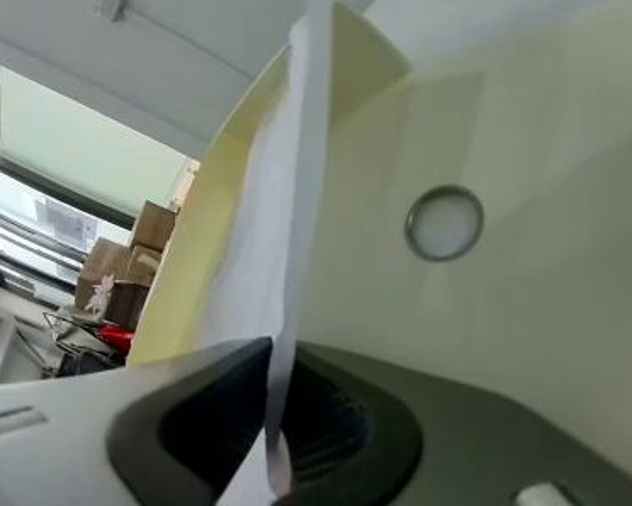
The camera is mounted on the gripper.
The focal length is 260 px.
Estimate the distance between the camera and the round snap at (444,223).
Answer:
around 91 millimeters
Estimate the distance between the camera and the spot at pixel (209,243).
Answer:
around 236 millimeters
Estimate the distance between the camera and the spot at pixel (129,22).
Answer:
around 442 millimeters
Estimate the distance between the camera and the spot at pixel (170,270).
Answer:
around 222 millimeters
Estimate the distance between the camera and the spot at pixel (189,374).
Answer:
around 73 millimeters
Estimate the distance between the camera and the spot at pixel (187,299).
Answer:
around 235 millimeters
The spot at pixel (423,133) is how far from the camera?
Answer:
around 106 millimeters
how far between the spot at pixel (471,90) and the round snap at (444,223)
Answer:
around 63 millimeters
